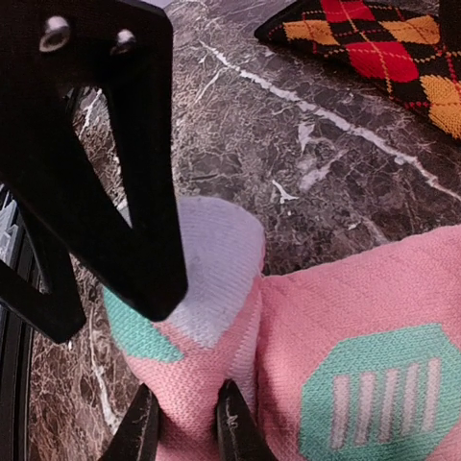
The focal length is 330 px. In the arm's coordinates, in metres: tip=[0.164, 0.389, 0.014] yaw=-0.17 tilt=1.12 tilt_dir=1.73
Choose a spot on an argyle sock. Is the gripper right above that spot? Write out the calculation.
Argyle sock: at (442, 71)
Going straight down, the gripper lands at: (220, 400)
Gap right in the picture: about 0.126 m
Gap up in the picture: about 0.108 m
Picture right, in the arm's axes = (cos(yaw), sin(yaw)) = (cos(-0.17), sin(-0.17)) = (0.986, -0.169)
Picture up, in the arm's axes = (-sin(yaw), cos(yaw)) = (0.169, 0.986)
Move = gap right * picture right + gap up * picture up = 0.126 * (0.986, -0.169) + 0.108 * (0.169, 0.986) = (0.142, 0.085) m
New position = tip + move = (0.164, 0.389) + (0.142, 0.085) = (0.306, 0.474) m
Length of the move = sqrt(0.142^2 + 0.085^2) = 0.165 m
Lined up (within 0.02 m)? 0.165 >= 0.02, so no
